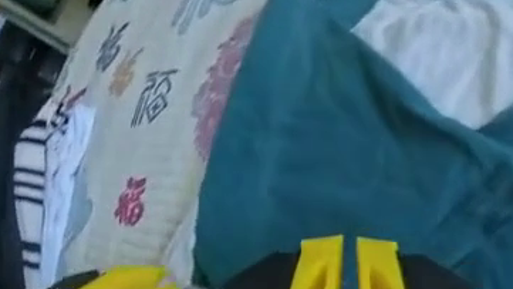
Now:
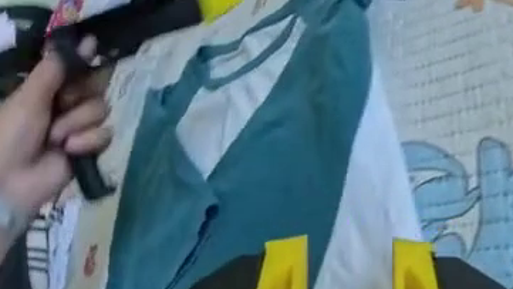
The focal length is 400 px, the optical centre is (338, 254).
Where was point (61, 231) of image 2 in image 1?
[65, 146]
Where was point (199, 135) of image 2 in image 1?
[422, 52]
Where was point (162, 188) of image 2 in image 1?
[352, 116]
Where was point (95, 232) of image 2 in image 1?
[144, 159]
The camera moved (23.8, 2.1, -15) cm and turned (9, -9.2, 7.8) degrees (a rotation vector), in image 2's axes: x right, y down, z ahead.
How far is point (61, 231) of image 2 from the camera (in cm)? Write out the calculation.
Match in image 1: (65, 146)
Lens distortion: too large to triangulate
Depth by eye ≈ 65.4 cm
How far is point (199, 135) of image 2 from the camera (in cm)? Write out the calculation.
Match in image 1: (422, 52)
Lens distortion: too large to triangulate
Depth by eye ≈ 42.2 cm
